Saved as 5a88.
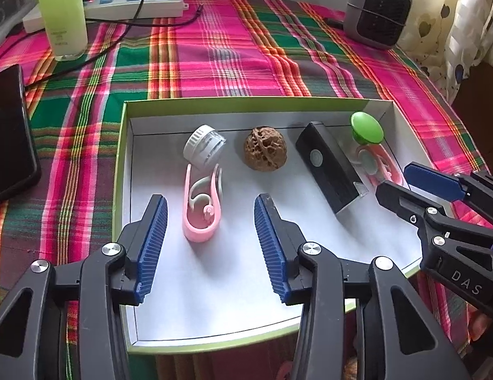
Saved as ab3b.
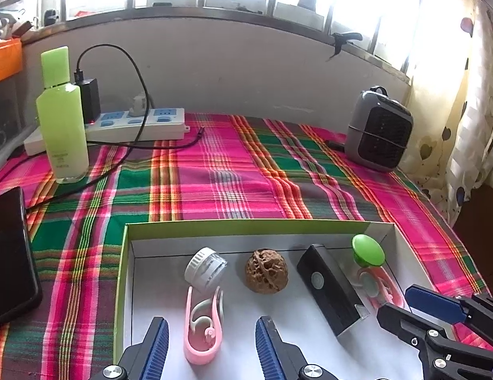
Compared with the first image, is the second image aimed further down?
No.
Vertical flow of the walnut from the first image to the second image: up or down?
Down.
